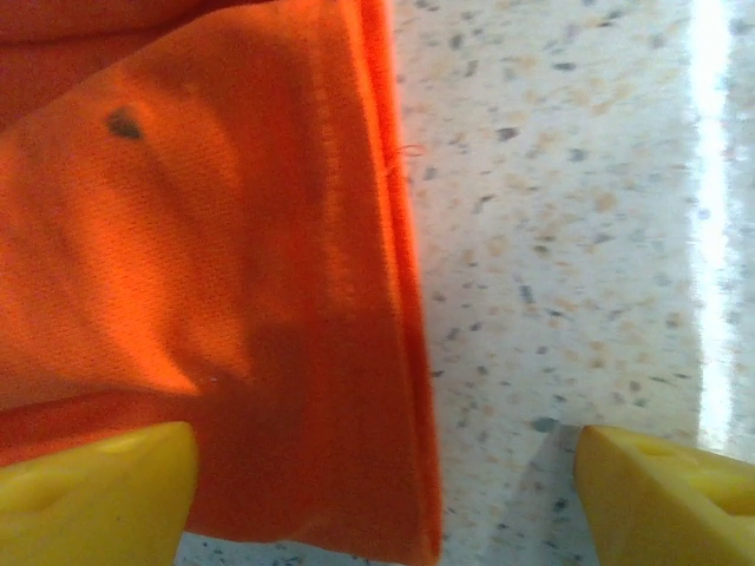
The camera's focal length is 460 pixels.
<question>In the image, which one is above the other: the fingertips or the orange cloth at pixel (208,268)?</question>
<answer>the orange cloth at pixel (208,268)</answer>
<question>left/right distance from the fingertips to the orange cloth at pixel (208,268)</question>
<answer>4.1cm left</answer>
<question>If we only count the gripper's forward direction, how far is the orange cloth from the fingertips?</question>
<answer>~2.7cm</answer>
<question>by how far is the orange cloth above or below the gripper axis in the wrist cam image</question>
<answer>2.8cm up</answer>
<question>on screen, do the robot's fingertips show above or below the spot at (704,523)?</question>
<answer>above</answer>
